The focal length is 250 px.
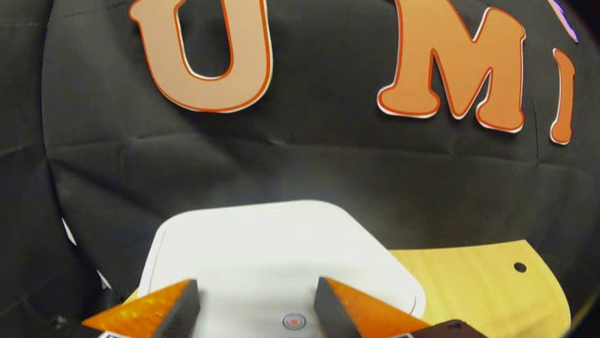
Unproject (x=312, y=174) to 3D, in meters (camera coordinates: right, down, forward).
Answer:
(0.026, 0.012, 0.512)

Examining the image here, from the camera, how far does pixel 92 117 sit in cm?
42.0

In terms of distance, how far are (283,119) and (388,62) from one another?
22.8 cm

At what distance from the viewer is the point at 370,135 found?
1.495 feet

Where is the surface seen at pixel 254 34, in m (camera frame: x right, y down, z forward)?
(-0.065, -0.255, 0.355)

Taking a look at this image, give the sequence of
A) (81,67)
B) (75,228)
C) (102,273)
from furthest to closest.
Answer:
(102,273) > (75,228) > (81,67)

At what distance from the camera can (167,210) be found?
0.587 m

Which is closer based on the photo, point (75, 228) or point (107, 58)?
point (107, 58)

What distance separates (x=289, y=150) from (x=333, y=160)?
3.49 inches

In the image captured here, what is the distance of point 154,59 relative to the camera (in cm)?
39.2

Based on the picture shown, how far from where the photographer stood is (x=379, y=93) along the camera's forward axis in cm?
41.0

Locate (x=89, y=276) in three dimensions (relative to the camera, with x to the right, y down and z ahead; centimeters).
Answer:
(-70.1, 42.3, 54.7)

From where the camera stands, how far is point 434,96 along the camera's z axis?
0.403 metres

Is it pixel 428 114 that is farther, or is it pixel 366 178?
pixel 366 178

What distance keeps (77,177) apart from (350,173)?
2.291ft

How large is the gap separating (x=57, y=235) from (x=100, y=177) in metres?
0.274

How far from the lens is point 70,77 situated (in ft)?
1.187

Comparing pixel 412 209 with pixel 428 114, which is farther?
pixel 412 209

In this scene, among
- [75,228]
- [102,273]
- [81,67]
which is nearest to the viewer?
[81,67]

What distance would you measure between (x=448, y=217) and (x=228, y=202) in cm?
56.8

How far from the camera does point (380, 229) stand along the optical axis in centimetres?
58.9

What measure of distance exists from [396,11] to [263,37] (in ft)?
0.813

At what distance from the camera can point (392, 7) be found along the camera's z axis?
0.332 m
